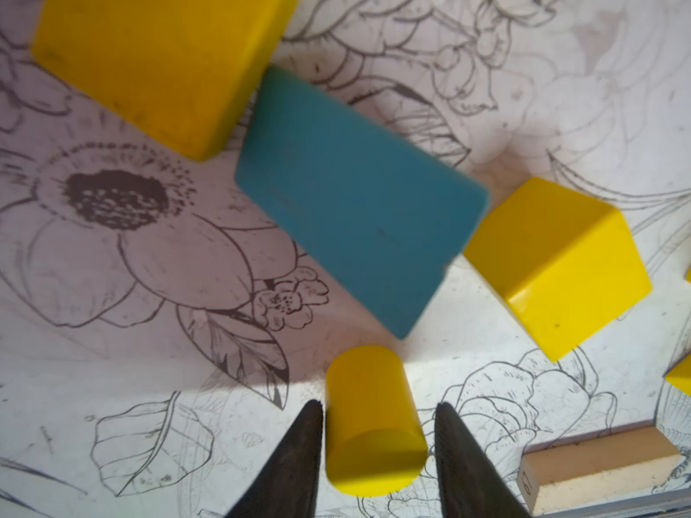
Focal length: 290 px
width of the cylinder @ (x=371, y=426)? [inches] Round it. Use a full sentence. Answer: The real-world width of the cylinder @ (x=371, y=426) is close to 1 inch.
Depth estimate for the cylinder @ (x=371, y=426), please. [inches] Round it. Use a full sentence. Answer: The camera sees the cylinder @ (x=371, y=426) at a depth of 3 inches.
